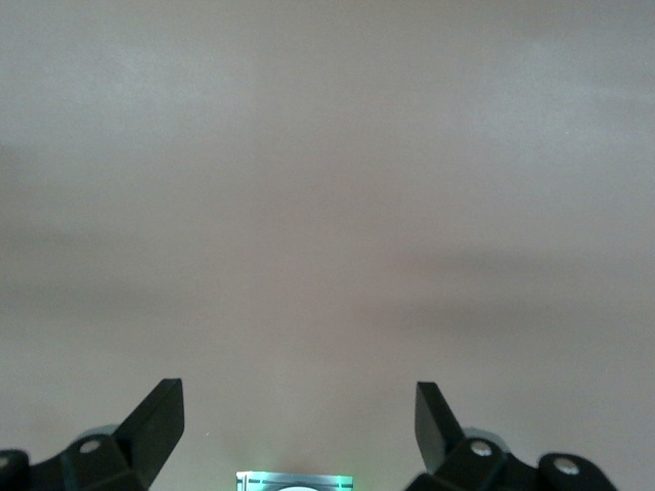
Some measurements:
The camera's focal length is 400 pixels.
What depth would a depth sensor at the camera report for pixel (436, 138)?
53.9 cm

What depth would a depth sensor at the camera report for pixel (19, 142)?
53.4 cm

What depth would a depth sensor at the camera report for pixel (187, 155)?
54.0 cm

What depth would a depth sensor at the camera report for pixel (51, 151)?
53.7 cm

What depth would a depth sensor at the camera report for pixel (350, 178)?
54.9 cm

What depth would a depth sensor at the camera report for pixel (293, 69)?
51.7 cm

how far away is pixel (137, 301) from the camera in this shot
58.5 cm

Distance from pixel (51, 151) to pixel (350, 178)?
41.1 cm

